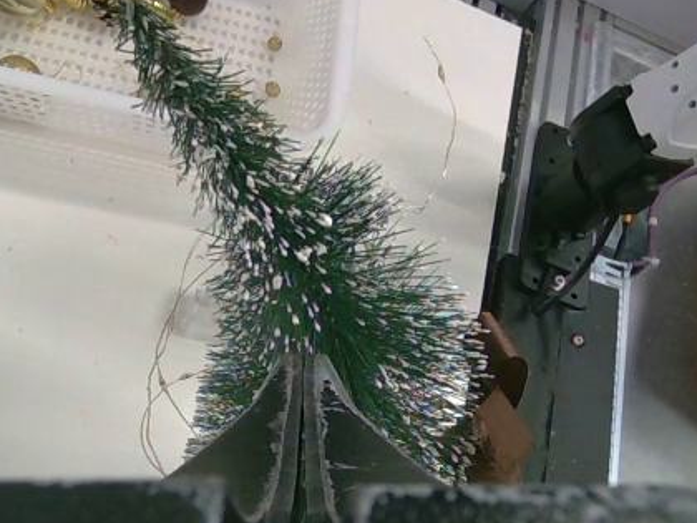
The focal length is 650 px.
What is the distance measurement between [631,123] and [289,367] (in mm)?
461

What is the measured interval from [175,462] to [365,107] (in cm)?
37.0

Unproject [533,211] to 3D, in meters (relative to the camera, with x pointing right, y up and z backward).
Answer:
(0.172, 0.046, -0.620)

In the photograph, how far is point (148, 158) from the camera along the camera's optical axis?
534 millimetres

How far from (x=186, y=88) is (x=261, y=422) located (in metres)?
0.069

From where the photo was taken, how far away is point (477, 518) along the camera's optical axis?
0.109 feet

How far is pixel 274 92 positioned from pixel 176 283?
8.06 inches

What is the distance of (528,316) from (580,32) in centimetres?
37.8

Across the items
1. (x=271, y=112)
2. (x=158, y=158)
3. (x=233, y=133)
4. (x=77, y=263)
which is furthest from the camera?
(x=271, y=112)

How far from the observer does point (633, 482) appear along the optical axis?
1.801 feet

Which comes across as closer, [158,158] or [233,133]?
[233,133]

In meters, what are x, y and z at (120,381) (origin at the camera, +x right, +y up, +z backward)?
(-0.165, -0.086, -0.456)

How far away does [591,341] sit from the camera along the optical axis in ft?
1.940

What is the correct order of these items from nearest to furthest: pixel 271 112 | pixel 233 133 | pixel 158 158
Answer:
pixel 233 133, pixel 158 158, pixel 271 112

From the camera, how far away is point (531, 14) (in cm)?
79.2

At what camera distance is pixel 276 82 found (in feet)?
1.956

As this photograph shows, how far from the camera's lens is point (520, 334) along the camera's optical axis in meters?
0.572

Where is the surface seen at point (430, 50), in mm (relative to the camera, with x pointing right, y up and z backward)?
(84, 218, -688)

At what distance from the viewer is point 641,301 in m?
0.634

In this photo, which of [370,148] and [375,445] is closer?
[375,445]

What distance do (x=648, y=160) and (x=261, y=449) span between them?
19.27 inches

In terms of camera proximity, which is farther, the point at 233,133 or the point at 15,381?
the point at 15,381

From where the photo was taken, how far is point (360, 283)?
15.6cm
